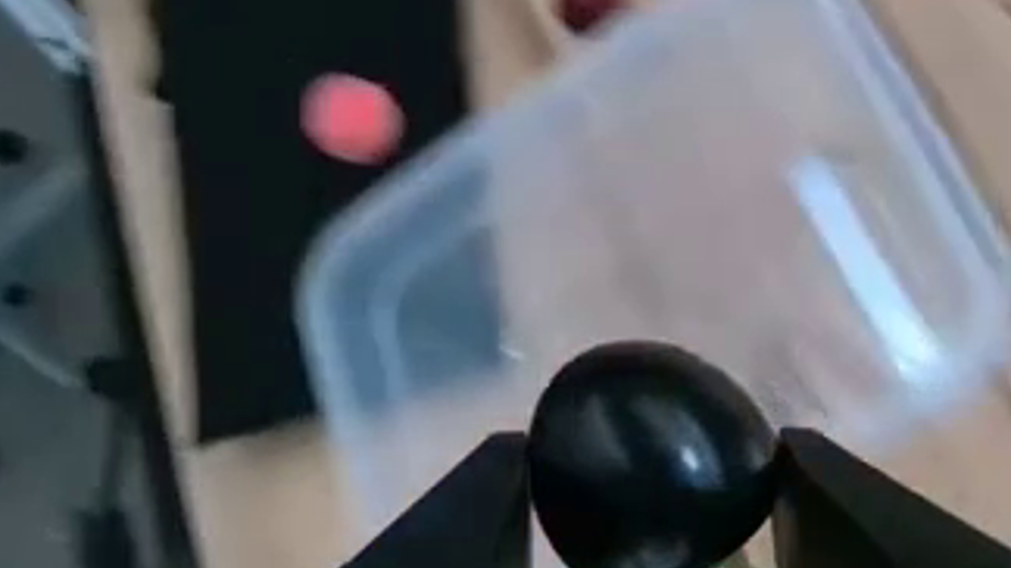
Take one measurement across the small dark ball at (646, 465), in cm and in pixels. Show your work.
Actual size ≈ 2.5 cm
Endpoints: (569, 363), (719, 563)
Size in the image = sqrt((719 - 569)^2 + (563 - 363)^2) = 250 px
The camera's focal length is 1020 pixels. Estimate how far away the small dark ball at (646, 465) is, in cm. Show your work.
Depth = focal length * actual size / size in the image = 1020 * 2.5 / 250 = 10.2 cm
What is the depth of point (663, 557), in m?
0.101
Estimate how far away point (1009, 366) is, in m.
0.280
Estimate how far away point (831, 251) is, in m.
0.312
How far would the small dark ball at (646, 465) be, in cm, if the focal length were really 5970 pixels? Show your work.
Depth = focal length * actual size / size in the image = 5970 * 2.5 / 250 = 59.7 cm
